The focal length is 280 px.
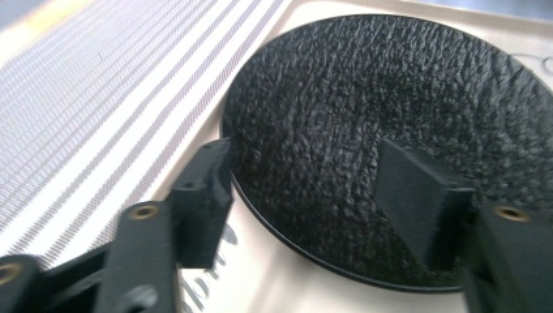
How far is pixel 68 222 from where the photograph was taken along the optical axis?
17.7cm

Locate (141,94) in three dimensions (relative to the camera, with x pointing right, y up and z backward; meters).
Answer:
(-0.112, 0.052, -0.234)

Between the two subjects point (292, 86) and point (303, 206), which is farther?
point (292, 86)

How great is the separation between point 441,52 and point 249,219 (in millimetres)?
184

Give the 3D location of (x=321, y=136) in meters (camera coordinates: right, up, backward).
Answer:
(0.030, 0.014, -0.188)

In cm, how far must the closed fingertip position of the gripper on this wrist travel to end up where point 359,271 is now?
6.4

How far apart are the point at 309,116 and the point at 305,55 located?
0.171ft

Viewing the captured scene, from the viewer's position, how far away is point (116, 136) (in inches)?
8.35

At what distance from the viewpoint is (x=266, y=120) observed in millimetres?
191

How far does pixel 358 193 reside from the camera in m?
0.17

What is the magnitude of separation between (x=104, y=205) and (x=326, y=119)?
15.7 centimetres

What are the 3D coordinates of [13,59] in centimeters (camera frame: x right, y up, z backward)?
(-25.1, 9.3, -26.9)

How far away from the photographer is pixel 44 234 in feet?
0.57

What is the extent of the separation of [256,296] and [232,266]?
20 mm

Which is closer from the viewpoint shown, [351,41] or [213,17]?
[351,41]

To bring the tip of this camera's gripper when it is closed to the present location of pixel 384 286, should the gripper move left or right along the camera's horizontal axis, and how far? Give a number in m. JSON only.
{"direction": "right", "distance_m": 0.039}

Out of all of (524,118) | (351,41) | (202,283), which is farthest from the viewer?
(351,41)

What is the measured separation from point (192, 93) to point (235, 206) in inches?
4.35

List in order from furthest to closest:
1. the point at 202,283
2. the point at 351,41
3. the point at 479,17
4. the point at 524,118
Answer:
the point at 479,17 → the point at 351,41 → the point at 524,118 → the point at 202,283

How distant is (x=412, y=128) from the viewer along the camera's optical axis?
0.19 meters

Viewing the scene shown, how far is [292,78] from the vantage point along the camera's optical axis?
0.21 meters

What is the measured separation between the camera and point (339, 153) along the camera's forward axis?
0.18 m

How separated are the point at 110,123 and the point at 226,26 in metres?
0.14

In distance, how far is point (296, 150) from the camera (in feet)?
0.60

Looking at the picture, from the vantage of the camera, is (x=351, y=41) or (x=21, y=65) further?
(x=21, y=65)

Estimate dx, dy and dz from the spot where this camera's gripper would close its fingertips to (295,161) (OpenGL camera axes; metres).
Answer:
(0.002, -0.001, -0.067)

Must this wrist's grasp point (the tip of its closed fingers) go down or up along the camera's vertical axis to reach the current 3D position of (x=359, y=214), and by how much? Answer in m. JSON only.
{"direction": "down", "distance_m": 0.030}
